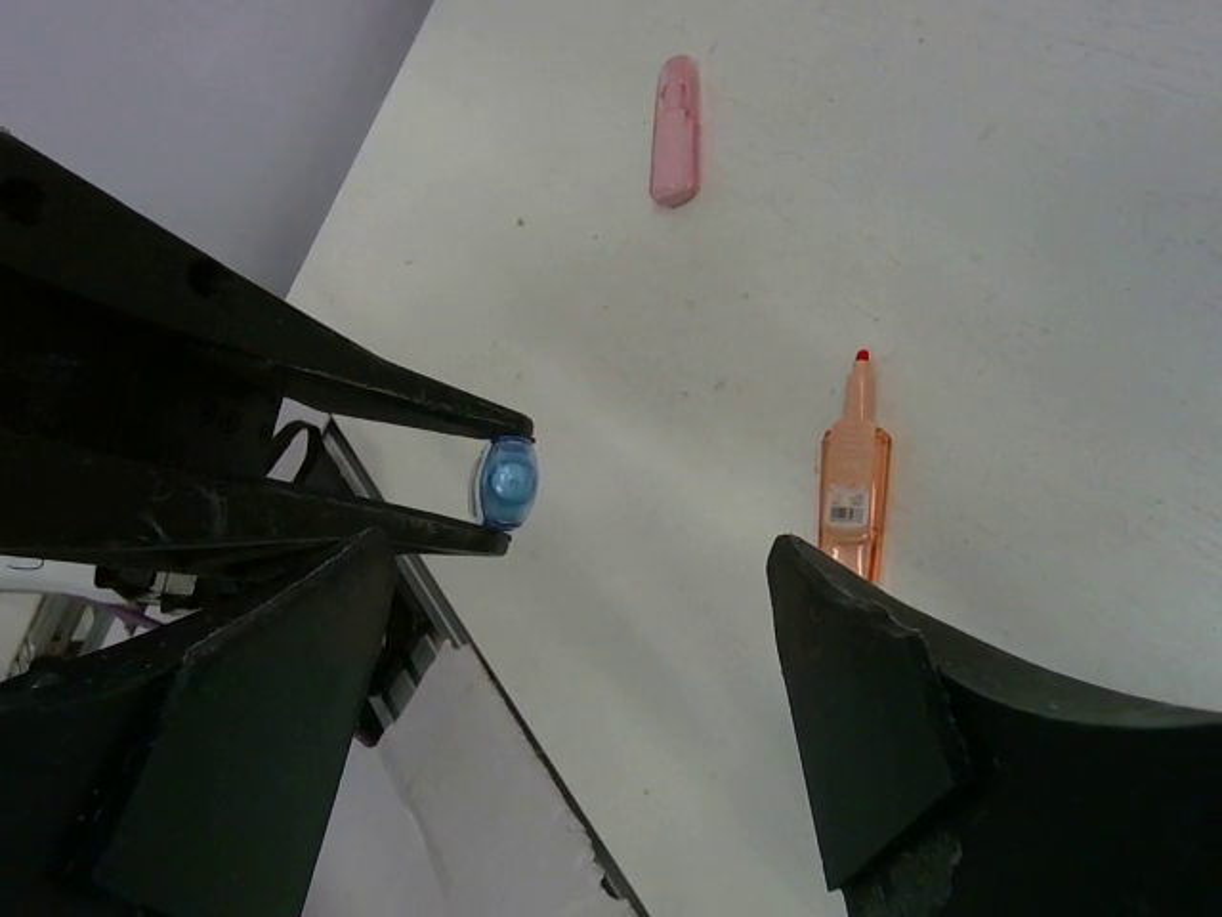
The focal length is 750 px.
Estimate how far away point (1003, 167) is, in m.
0.292
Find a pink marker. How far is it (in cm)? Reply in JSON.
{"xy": [676, 119], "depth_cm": 39.3}
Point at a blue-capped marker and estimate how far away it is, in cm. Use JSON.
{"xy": [506, 469], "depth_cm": 16.6}
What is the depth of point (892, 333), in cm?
30.9
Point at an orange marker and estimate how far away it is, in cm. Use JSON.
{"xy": [854, 472], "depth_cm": 29.5}
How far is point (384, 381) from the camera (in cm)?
17.2
